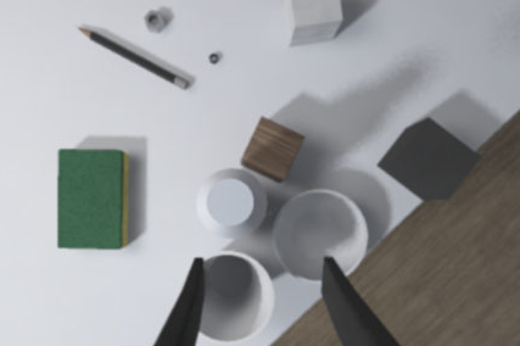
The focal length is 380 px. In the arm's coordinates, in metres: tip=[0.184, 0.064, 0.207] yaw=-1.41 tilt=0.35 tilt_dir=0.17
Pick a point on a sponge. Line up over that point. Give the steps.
Sponge: at (91, 199)
Going straight down, the gripper lands at: (249, 234)
Error right in the image ≈ -0.165 m
Error up in the image ≈ 0.039 m
Image right, in the arm's axes = (cos(yaw), sin(yaw)) = (cos(-1.41), sin(-1.41)) = (0.160, -0.987)
Image up, in the arm's axes = (-sin(yaw), cos(yaw)) = (0.987, 0.160)
Move = error right · image right + error up · image up = -0.165 · (0.160, -0.987) + 0.039 · (0.987, 0.160) = (0.012, 0.169) m
Goal = tip + move = (0.184, 0.064) + (0.012, 0.169) = (0.196, 0.233) m
Length of the move = √(0.012² + 0.169²) = 0.169 m
Lined up already (within 0.02 m)? 0.169 ≥ 0.02, so no
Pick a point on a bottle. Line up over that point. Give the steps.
Bottle: at (231, 204)
Going straight down, the gripper lands at: (249, 234)
Error right in the image ≈ -0.015 m
Error up in the image ≈ 0.031 m
Image right, in the arm's axes = (cos(yaw), sin(yaw)) = (cos(-1.41), sin(-1.41)) = (0.160, -0.987)
Image up, in the arm's axes = (-sin(yaw), cos(yaw)) = (0.987, 0.160)
Move = error right · image right + error up · image up = -0.015 · (0.160, -0.987) + 0.031 · (0.987, 0.160) = (0.028, 0.020) m
Goal = tip + move = (0.184, 0.064) + (0.028, 0.020) = (0.212, 0.084) m
Length of the move = √(0.028² + 0.020²) = 0.034 m
Lined up already (within 0.02 m)? 0.034 ≥ 0.02, so no
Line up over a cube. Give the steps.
Cube: at (272, 150)
Going straight down, the gripper lands at: (249, 234)
Error right in the image ≈ 0.022 m
Error up in the image ≈ 0.085 m
Image right, in the arm's axes = (cos(yaw), sin(yaw)) = (cos(-1.41), sin(-1.41)) = (0.160, -0.987)
Image up, in the arm's axes = (-sin(yaw), cos(yaw)) = (0.987, 0.160)
Move = error right · image right + error up · image up = 0.022 · (0.160, -0.987) + 0.085 · (0.987, 0.160) = (0.087, -0.008) m
Goal = tip + move = (0.184, 0.064) + (0.087, -0.008) = (0.271, 0.056) m
Length of the move = √(0.087² + (-0.008)²) = 0.087 m
Lined up already (within 0.02 m)? 0.087 ≥ 0.02, so no
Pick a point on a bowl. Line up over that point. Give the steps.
Bowl: at (319, 234)
Going straight down, the gripper lands at: (249, 234)
Error right in the image ≈ 0.077 m
Error up in the image ≈ 0.000 m
Image right, in the arm's axes = (cos(yaw), sin(yaw)) = (cos(-1.41), sin(-1.41)) = (0.160, -0.987)
Image up, in the arm's axes = (-sin(yaw), cos(yaw)) = (0.987, 0.160)
Move = error right · image right + error up · image up = 0.077 · (0.160, -0.987) + 0.000 · (0.987, 0.160) = (0.012, -0.076) m
Goal = tip + move = (0.184, 0.064) + (0.012, -0.076) = (0.196, -0.012) m
Length of the move = √(0.012² + (-0.076)²) = 0.077 m
Lined up already (within 0.02 m)? 0.077 ≥ 0.02, so no
